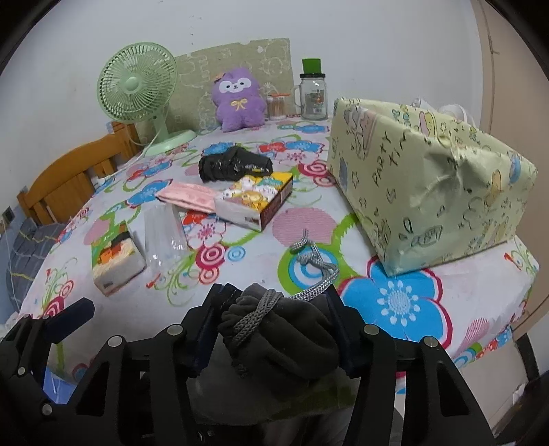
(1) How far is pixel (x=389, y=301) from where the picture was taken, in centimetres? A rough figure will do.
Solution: About 12 cm from the camera.
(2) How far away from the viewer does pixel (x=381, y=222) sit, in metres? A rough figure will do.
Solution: Roughly 0.13 m from the viewpoint.
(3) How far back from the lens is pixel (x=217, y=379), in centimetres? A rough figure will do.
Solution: That's 10 cm.
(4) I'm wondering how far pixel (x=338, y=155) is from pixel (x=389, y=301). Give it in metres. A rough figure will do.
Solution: Straight line: 0.15 m.
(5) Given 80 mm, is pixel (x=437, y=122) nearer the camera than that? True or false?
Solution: False.
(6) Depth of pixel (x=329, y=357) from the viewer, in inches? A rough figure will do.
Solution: 3 in or so.
